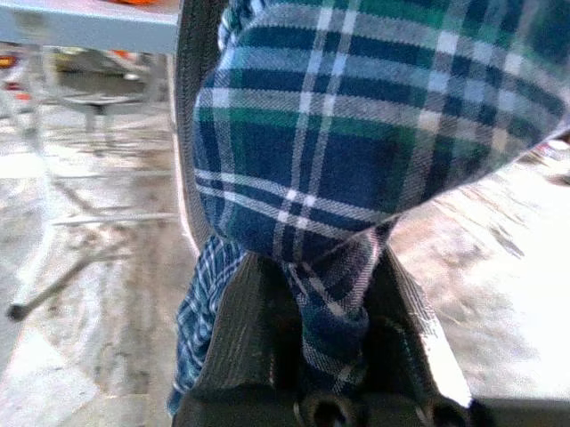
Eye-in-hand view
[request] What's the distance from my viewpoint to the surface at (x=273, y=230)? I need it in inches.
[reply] 2.3 in
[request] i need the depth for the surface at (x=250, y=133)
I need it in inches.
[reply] 2.4 in
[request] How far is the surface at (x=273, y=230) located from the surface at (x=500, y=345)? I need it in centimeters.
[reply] 122.0 cm
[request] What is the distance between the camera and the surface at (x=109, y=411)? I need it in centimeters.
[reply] 76.9 cm
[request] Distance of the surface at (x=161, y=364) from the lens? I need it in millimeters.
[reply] 853 mm
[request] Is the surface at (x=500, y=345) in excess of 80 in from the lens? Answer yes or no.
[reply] No
